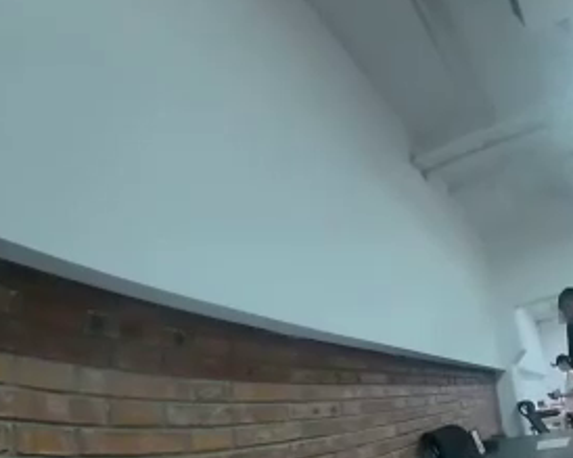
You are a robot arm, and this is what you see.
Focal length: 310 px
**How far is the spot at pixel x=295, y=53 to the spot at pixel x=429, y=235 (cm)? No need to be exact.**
126 cm

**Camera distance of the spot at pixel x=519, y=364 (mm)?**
2504 mm

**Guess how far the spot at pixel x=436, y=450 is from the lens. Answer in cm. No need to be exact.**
110 cm

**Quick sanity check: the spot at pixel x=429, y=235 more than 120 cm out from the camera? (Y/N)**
Y

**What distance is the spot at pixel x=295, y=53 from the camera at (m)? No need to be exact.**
1.41 m

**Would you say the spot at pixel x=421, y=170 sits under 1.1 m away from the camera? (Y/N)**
N

